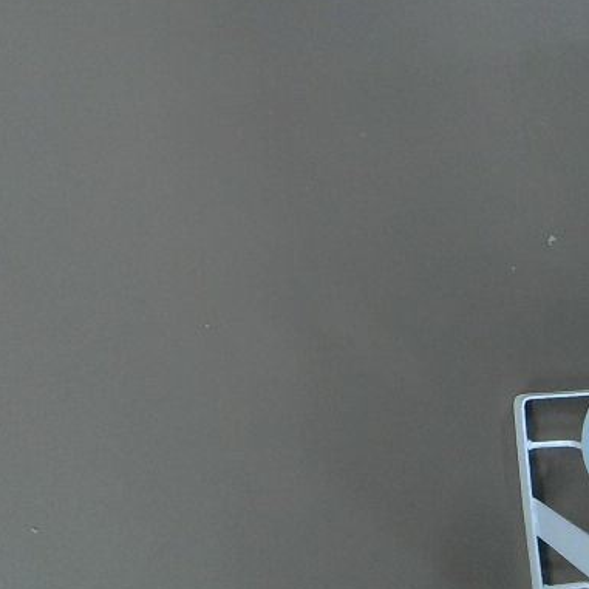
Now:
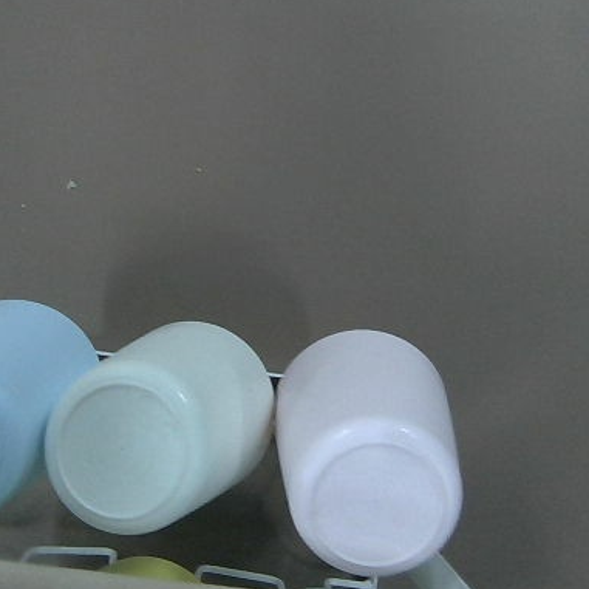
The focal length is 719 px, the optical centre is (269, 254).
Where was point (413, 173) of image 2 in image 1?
out of view
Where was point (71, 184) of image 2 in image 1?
[552, 239]
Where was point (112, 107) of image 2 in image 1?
[568, 159]
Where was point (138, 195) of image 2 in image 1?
out of view
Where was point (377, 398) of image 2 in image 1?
out of view
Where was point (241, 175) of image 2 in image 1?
out of view
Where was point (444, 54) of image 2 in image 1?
out of view
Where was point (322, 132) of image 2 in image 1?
out of view
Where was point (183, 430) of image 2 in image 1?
out of view
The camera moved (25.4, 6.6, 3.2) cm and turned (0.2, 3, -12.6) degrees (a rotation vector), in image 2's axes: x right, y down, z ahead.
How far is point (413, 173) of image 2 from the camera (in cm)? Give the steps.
Same point in image 1: out of view, so can't triangulate
Depth ≈ 41.4 cm
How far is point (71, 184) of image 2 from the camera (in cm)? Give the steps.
Same point in image 1: (552, 239)
Lens distortion: small
Corrected for the turn = (552, 239) rotated by (-0.2, -3, 12.6) degrees = (506, 299)
Shift in x = 506 - 71 = 435 px
Pixels from centre = 506 - 269 = 237 px
Depth = (focal length × move right - pixels from centre × move ahead) / shift = (719 × 25.4 - 237 × 3.2) / 435 = (18262.6 - 758.4) / 435 = 17504.2 / 435 = 40.2 cm
